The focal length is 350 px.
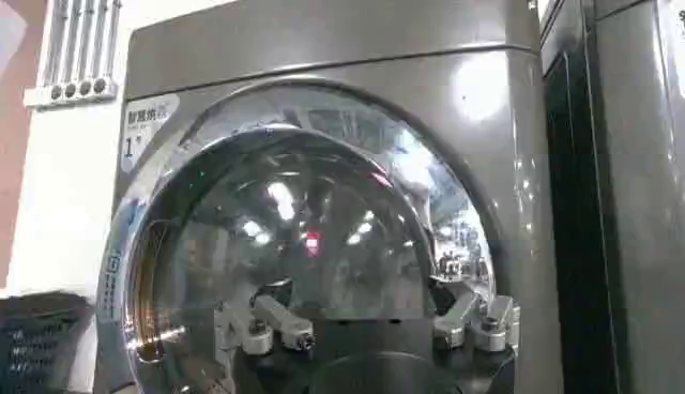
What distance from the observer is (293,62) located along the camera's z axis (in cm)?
53.1

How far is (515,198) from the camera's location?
0.430 m

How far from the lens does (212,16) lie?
1.887 feet

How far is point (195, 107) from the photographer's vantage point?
55.8 centimetres
